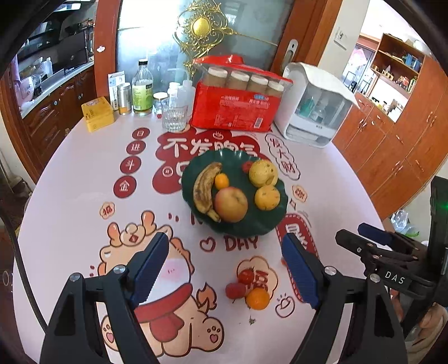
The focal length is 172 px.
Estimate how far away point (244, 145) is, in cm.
51.2
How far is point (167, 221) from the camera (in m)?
0.31
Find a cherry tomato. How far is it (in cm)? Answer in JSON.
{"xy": [247, 166], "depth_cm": 41.0}
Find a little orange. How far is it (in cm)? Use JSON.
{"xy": [222, 181], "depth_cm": 35.3}
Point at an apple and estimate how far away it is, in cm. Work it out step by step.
Location: (231, 204)
Edge pixels: (222, 188), (240, 220)
Apparent size = sqrt((240 - 222)^2 + (220 - 188)^2) = 37 px
Actual size: about 6.6 cm
Distance = focal length * actual size / apparent size = 172 * 6.6 / 37 = 30.7 cm
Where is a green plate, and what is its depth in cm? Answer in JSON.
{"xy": [252, 227], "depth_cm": 32.8}
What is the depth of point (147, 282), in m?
0.07
